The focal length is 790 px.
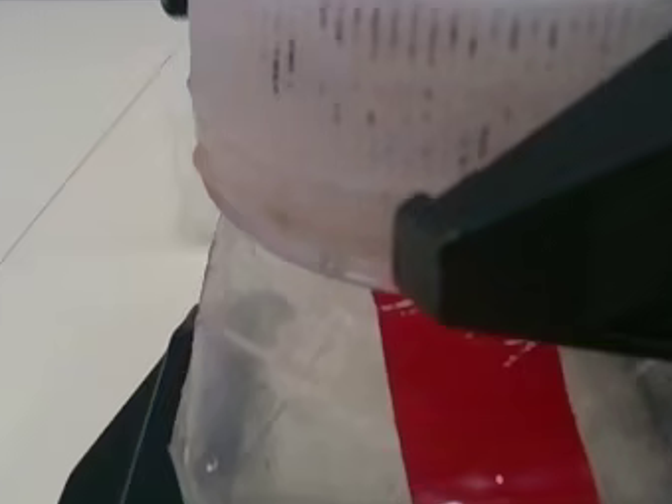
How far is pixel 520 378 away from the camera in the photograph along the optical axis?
2.40 inches

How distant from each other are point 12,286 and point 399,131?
11.82 inches

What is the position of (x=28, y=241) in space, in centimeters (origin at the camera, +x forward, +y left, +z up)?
(34.8, 13.6, 0.5)

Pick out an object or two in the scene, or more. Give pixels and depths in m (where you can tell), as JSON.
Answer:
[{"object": "cap", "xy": [460, 52]}, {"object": "red label strip", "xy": [490, 491], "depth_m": 0.055}]

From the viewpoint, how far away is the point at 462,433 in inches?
2.29

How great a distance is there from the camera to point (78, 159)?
40.8 centimetres

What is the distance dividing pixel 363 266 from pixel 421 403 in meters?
0.011

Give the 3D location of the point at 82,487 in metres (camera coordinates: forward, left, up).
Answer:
(0.064, 0.021, -0.019)

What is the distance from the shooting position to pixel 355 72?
0.055 metres

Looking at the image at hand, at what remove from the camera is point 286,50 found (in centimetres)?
5.6

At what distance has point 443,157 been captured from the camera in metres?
0.056

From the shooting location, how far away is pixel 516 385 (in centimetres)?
6.0

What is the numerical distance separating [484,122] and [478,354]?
0.72 inches

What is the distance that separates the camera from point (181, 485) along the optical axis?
0.062m
